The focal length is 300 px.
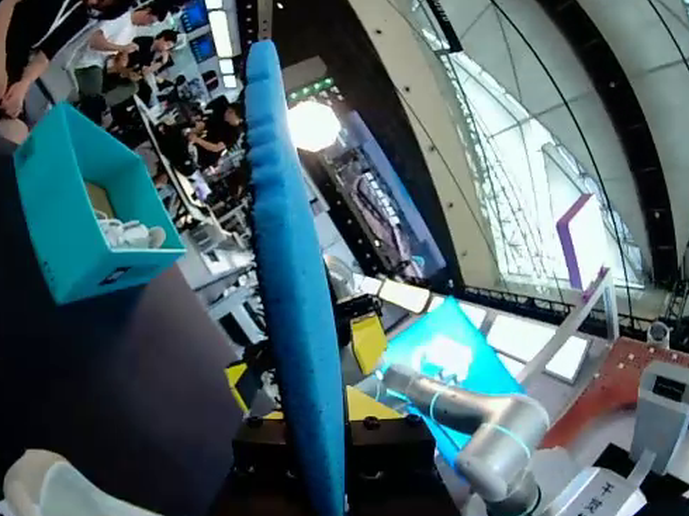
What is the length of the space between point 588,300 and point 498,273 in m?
4.229

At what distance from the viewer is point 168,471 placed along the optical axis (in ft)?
0.972

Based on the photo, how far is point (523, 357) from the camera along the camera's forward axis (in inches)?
117.28

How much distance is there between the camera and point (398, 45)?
15.169ft

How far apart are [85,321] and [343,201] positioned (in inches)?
263.89

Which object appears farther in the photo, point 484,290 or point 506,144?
point 484,290

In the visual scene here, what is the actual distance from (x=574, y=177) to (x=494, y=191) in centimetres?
166.3

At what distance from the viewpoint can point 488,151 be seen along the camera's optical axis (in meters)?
4.761

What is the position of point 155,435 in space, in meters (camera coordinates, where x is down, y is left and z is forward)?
(0.273, 0.296, 0.333)

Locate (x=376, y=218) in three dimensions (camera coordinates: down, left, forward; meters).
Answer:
(-0.909, -0.729, 6.806)

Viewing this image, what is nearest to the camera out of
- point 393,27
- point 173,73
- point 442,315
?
point 442,315

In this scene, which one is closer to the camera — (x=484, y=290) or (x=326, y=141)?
(x=326, y=141)

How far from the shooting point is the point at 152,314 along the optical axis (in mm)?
571

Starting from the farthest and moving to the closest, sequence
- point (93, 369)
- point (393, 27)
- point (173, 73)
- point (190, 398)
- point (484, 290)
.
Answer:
point (484, 290), point (393, 27), point (173, 73), point (190, 398), point (93, 369)

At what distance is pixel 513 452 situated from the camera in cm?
35.0

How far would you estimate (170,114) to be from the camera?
2.054 m

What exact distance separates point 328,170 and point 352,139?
36.34 inches

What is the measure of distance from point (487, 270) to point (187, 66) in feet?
27.047

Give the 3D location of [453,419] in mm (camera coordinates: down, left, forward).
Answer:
(316, -218, 497)

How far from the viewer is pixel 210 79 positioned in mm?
6093

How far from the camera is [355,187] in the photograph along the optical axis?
668.6 centimetres

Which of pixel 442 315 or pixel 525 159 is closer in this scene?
pixel 442 315

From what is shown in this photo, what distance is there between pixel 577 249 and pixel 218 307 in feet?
8.973
